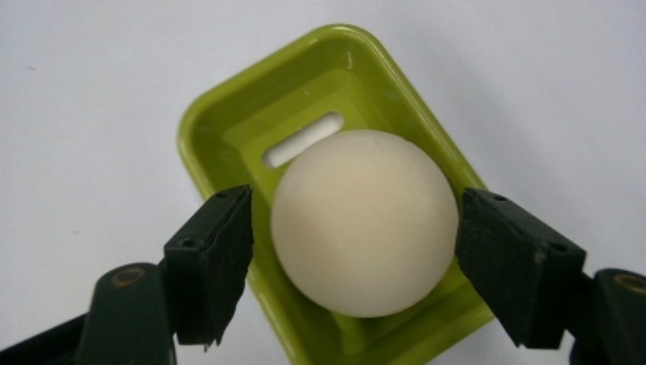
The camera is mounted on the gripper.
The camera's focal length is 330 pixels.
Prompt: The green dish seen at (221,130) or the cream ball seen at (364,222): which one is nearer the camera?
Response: the cream ball

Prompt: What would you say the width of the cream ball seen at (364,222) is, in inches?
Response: about 2.6 in

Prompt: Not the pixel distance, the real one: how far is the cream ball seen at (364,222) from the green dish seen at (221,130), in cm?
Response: about 7.7 cm

